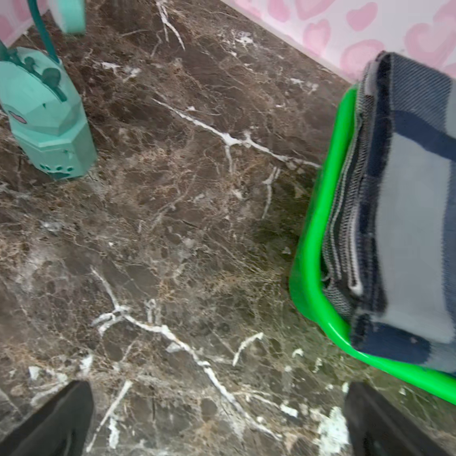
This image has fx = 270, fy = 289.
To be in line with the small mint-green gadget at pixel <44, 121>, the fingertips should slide 13.2 centimeters to the left.
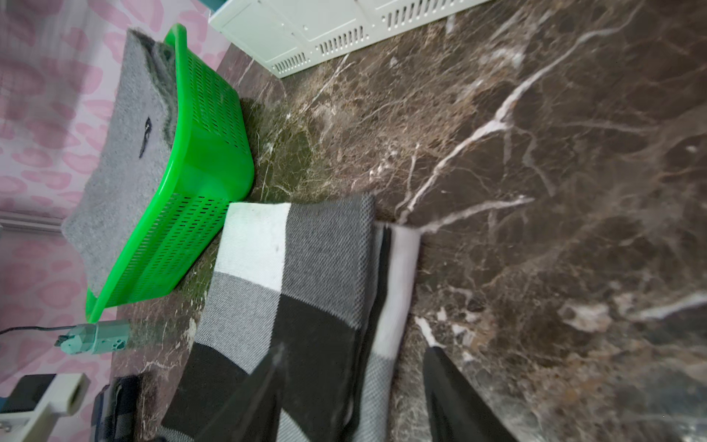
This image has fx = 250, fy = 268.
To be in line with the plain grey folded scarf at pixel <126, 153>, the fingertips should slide 32.0 centimeters to the left.
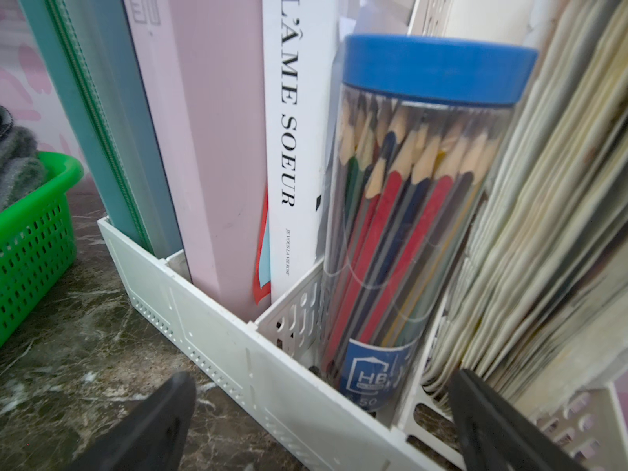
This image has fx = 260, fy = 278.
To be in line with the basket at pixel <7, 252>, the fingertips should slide 23.8 centimeters to the left.
